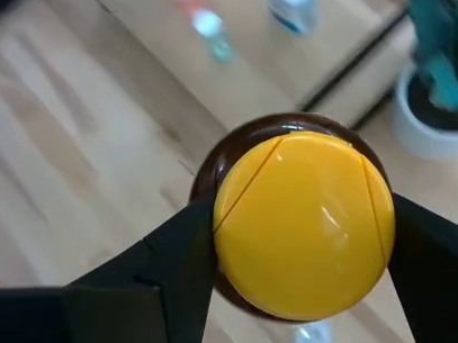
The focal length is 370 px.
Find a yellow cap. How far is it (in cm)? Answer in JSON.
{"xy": [305, 209], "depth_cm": 9.0}
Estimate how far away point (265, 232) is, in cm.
9.0
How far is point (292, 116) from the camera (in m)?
0.126
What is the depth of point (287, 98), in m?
0.410
